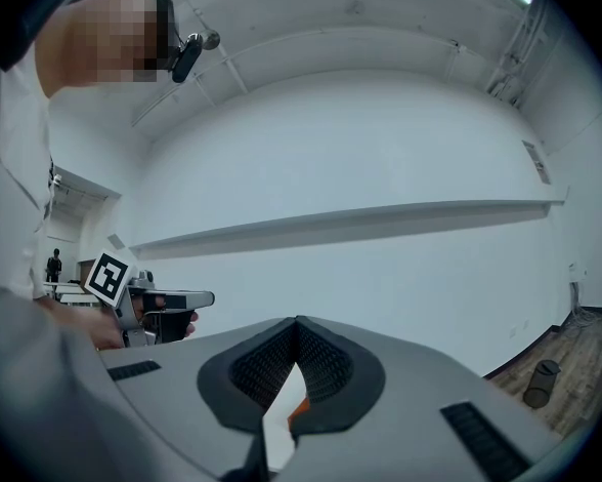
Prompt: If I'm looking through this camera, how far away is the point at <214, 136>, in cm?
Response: ~119.8 cm

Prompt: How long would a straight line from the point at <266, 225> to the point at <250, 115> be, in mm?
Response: ~1092 mm

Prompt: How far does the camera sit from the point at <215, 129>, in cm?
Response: ~122.1 cm

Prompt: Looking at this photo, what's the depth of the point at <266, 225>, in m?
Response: ~1.002 m

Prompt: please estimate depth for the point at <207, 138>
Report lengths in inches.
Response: ~47.9 in

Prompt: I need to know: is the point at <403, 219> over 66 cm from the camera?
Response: yes

